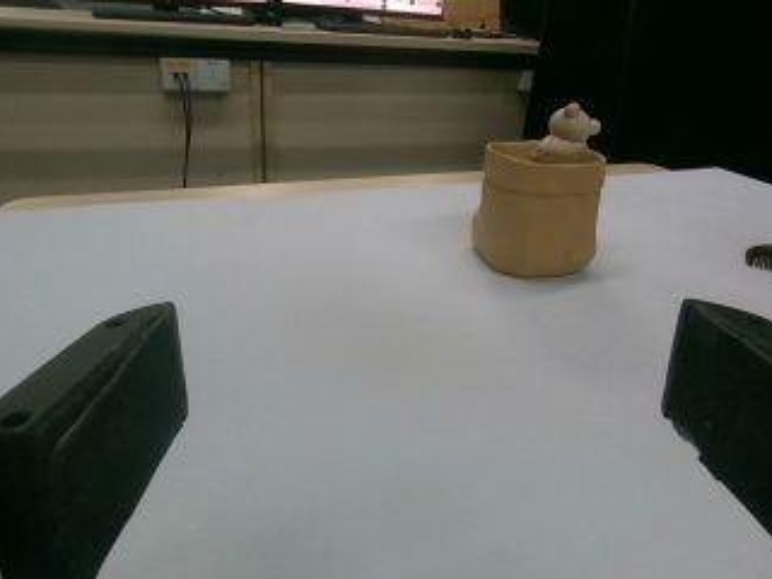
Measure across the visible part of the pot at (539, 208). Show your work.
Actual size ≈ 7.4 cm
Edges: (484, 180), (598, 197)
Apparent size = √((598 − 484)² + (197 − 180)²) = 115 px
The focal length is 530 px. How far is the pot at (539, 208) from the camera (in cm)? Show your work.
Distance = focal length × actual size ÷ apparent size = 530 × 7.4 ÷ 115 = 34.1 cm
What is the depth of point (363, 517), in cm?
18.3
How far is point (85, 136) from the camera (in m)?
1.339
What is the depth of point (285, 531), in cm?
17.6
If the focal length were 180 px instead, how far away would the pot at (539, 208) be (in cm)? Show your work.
Distance = focal length × actual size ÷ apparent size = 180 × 7.4 ÷ 115 = 11.6 cm
